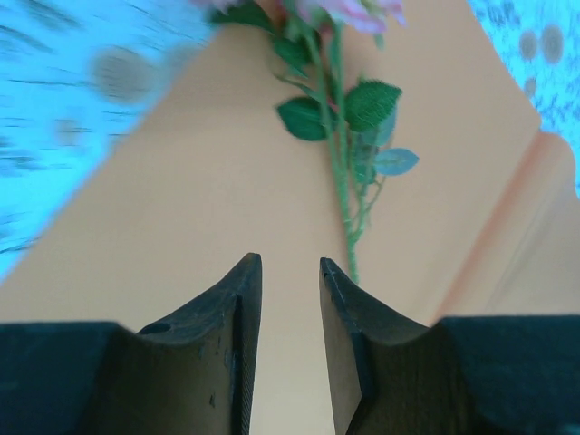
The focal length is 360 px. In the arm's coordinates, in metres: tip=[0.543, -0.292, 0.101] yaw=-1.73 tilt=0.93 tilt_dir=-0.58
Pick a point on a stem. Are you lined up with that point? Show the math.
Stem: at (339, 169)
Spot straight below the gripper: (228, 243)
Offset right in the image ≈ 0.074 m
Offset up in the image ≈ 0.047 m
Image right, in the arm's axes = (cos(yaw), sin(yaw)) = (cos(-1.73), sin(-1.73)) = (-0.159, -0.987)
Image up, in the arm's axes = (-sin(yaw), cos(yaw)) = (0.987, -0.159)
Move = offset right * image right + offset up * image up = 0.074 * (-0.159, -0.987) + 0.047 * (0.987, -0.159) = (0.035, -0.081) m
Goal = tip + move = (0.543, -0.292) + (0.035, -0.081) = (0.578, -0.373) m
Length of the move = sqrt(0.035^2 + (-0.081)^2) = 0.088 m
Lined up (within 0.02 m)? 0.088 >= 0.02, so no
